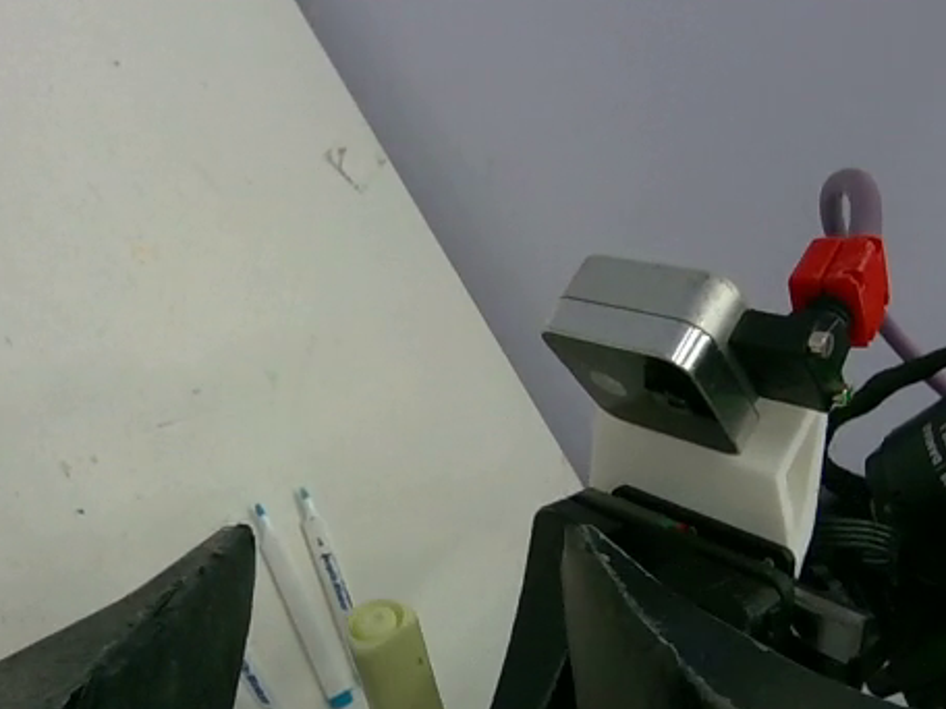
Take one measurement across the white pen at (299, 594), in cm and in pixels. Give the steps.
True size ≈ 11.2 cm
Edges: (260, 505), (348, 704)
Apparent size = sqrt((348 - 260)^2 + (704 - 505)^2) = 218 px
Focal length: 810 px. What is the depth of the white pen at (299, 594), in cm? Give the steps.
Depth = focal length * true size / apparent size = 810 * 11.2 / 218 = 41.6 cm
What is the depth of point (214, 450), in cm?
42.7
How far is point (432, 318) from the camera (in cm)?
68.2
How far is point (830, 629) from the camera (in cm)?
16.6
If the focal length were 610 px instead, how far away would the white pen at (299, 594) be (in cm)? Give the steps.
Depth = focal length * true size / apparent size = 610 * 11.2 / 218 = 31.3 cm
